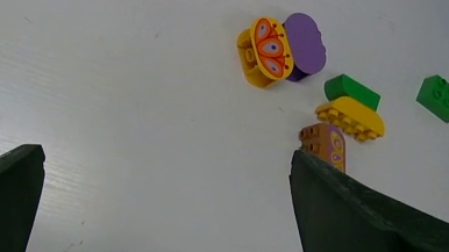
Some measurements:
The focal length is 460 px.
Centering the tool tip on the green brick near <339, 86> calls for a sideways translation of 16 centimeters right.
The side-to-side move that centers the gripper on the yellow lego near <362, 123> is 18 centimeters right.
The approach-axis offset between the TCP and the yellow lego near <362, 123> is 19 centimeters.
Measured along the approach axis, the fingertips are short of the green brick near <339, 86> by 22 centimeters.
